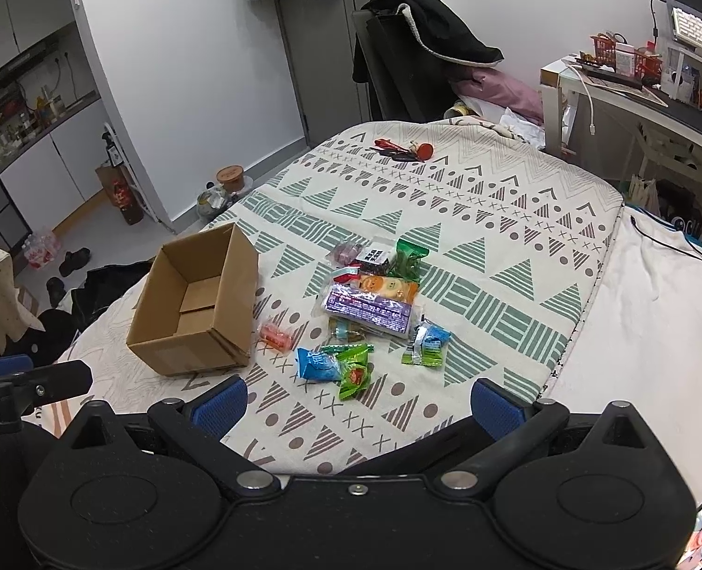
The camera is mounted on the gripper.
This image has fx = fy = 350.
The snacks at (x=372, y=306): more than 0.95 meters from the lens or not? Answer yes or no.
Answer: no
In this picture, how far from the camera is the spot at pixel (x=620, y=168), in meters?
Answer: around 0.790 meters
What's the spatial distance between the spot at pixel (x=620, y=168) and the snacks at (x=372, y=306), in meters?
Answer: around 0.970 meters
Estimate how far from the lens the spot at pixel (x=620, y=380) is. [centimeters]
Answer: around 32.3 centimeters
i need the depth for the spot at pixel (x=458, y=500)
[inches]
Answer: around 2.0 inches
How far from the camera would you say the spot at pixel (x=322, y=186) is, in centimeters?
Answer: around 70.1 centimeters
